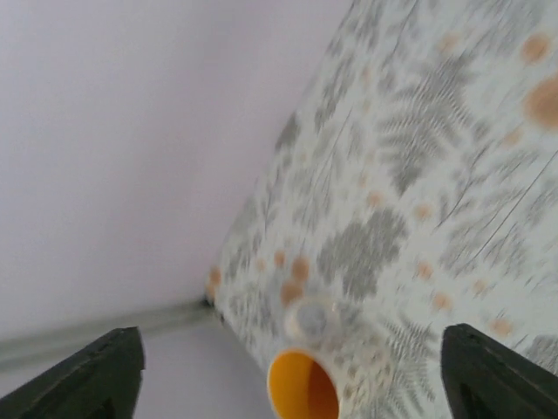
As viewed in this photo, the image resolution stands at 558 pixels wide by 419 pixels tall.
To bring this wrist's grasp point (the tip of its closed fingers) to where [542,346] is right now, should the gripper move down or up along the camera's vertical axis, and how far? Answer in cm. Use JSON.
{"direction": "down", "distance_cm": 8.8}

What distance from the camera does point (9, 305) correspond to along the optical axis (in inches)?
16.82

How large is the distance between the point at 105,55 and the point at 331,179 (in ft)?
0.930

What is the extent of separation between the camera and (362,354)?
1.252 ft

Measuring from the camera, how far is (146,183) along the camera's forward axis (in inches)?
17.50

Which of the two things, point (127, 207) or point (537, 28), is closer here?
point (537, 28)

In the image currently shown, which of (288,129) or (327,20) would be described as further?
(288,129)

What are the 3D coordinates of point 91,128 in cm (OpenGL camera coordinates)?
(-18.1, 7.8, -36.5)

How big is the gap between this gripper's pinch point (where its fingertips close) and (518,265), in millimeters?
333

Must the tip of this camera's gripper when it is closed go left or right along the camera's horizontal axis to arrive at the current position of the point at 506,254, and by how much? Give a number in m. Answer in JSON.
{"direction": "right", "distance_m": 0.212}

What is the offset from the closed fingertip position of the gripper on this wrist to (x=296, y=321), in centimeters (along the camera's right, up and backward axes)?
(2.2, -11.6, -41.2)

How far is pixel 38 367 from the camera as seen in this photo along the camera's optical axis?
45.9 centimetres

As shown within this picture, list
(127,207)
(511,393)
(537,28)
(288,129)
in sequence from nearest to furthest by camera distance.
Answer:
(511,393) < (537,28) < (127,207) < (288,129)

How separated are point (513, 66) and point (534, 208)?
0.441 ft

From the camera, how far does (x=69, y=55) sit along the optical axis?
31.4 cm

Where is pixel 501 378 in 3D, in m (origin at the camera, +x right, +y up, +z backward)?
(0.040, -0.030, -0.066)

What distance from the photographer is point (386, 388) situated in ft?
1.398

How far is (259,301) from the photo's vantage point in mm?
558

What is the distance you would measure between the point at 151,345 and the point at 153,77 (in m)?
0.389

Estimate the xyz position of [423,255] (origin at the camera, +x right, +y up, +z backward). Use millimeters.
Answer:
(155, -49, -403)

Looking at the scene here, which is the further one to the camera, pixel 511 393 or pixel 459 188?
pixel 459 188

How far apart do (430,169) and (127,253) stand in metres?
0.384

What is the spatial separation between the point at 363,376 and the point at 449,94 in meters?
0.297

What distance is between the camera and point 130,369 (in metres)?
0.089

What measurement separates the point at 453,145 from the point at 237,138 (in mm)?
258

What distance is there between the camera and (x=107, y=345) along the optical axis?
0.265 feet

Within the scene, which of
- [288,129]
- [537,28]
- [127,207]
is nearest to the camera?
[537,28]
